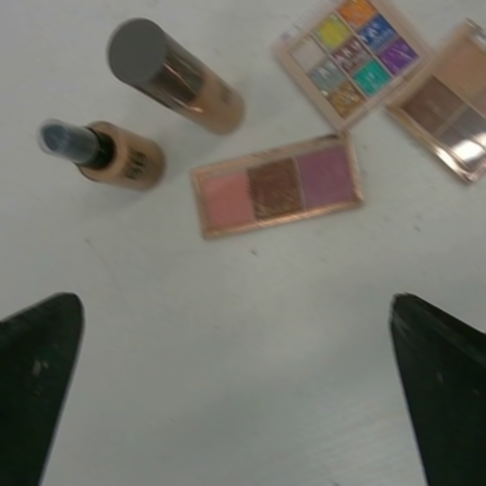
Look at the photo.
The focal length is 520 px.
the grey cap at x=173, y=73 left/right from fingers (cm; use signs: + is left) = 3
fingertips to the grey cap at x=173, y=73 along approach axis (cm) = 13
